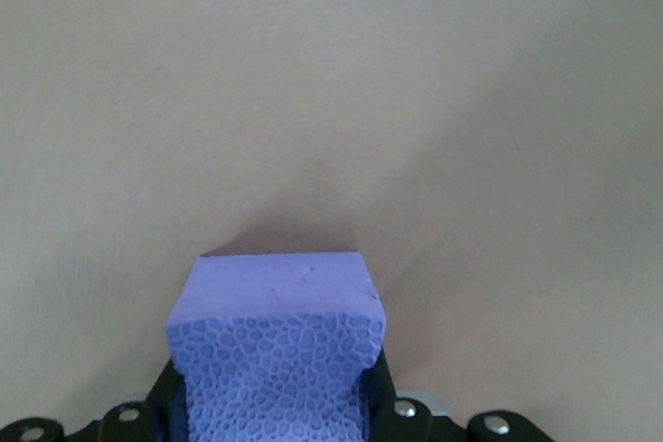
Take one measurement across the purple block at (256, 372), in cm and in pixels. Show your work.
Physical span ≈ 4.8 cm
Opposite edges: (181, 372), (362, 372)
Span in the image = 362 − 181 = 181 px
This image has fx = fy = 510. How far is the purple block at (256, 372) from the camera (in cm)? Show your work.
Depth = focal length × physical span / span in the image = 510 × 4.8 / 181 = 13.5 cm
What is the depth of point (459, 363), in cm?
19.8
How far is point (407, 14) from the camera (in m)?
0.18
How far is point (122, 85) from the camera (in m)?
0.18
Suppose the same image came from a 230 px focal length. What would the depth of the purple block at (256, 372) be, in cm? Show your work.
Depth = focal length × physical span / span in the image = 230 × 4.8 / 181 = 6.1 cm
